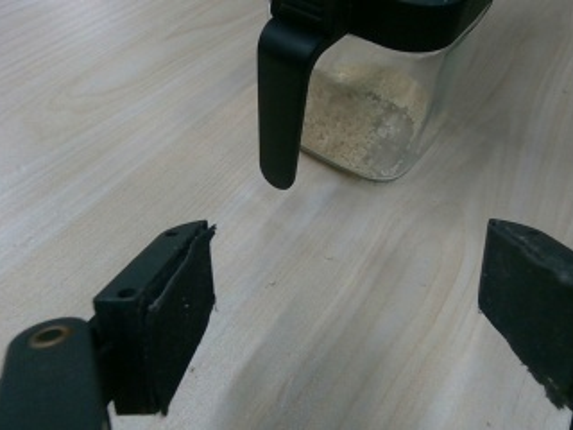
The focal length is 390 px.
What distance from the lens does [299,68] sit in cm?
11.3

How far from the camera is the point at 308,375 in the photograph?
0.128m

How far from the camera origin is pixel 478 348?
13.1 centimetres

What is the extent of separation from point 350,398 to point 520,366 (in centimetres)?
6.0

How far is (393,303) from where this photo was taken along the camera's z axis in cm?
14.2

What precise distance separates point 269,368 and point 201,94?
150 mm

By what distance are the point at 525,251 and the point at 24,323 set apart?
0.515 ft

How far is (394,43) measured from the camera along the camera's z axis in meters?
0.116

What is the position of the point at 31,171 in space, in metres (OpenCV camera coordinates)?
(-0.114, -0.020, 0.183)

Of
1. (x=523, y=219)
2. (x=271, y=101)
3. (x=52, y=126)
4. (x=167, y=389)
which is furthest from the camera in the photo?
(x=52, y=126)

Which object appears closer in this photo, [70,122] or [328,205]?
[328,205]

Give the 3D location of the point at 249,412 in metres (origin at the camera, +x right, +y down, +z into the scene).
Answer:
(-0.011, 0.062, 0.122)

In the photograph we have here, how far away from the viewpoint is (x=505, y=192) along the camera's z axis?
0.171 metres

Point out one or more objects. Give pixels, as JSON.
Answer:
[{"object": "container", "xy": [367, 117]}]

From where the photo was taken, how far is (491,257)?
0.086 metres

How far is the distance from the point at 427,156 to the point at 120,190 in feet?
0.468

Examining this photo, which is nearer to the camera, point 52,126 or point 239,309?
point 239,309

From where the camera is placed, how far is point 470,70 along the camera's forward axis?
0.227 meters
